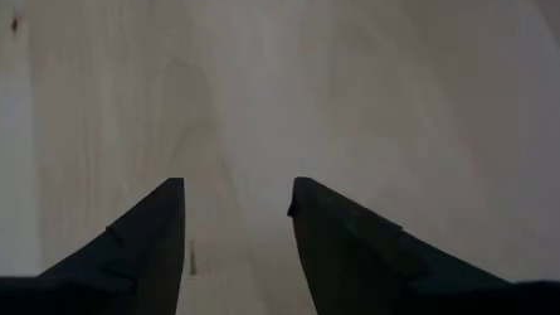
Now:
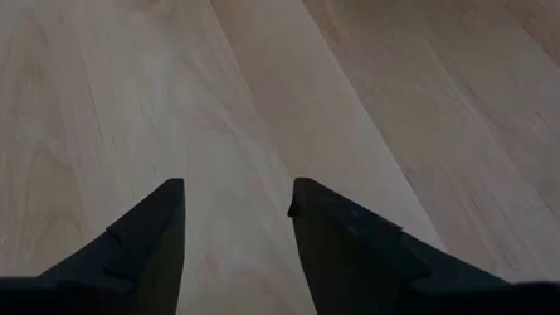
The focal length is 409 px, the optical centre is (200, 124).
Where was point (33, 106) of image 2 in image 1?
[165, 18]
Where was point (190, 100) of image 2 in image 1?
[331, 13]
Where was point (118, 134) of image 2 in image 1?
[253, 47]
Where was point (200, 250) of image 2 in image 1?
[340, 166]
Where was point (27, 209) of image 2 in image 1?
[163, 117]
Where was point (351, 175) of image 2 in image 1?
[521, 99]
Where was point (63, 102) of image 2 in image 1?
[196, 14]
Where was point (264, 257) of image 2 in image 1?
[412, 179]
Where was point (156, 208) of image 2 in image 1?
on the gripper
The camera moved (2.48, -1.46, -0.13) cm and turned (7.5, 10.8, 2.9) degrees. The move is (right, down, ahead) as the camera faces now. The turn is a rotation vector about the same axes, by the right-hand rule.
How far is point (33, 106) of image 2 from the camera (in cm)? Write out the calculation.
Match in image 1: (165, 18)
Lens distortion: small
Without the rotation = (165, 18) rotated by (-7.5, -10.8, -2.9) degrees = (83, 75)
Disparity in x = 83 − 33 = 50 px
Pixels from centre = 83 − 200 = -117 px
Depth = (focal length × move right − pixels from centre × move ahead) ÷ disparity = (409 × 2.48 − (-117) × (-0.13)) ÷ 50 = (1014.32 − 15.21) ÷ 50 = 999.11 ÷ 50 = 20.0 cm
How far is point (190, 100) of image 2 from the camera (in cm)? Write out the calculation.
Match in image 1: (331, 13)
Lens distortion: small
Without the rotation = (331, 13) rotated by (-7.5, -10.8, -2.9) degrees = (244, 68)
Disparity in x = 244 − 190 = 54 px
Pixels from centre = 244 − 200 = 44 px
Depth = (focal length × move right − pixels from centre × move ahead) ÷ disparity = (409 × 2.48 − 44 × (-0.13)) ÷ 54 = (1014.32 − (-5.72)) ÷ 54 = 1020.04 ÷ 54 = 18.9 cm
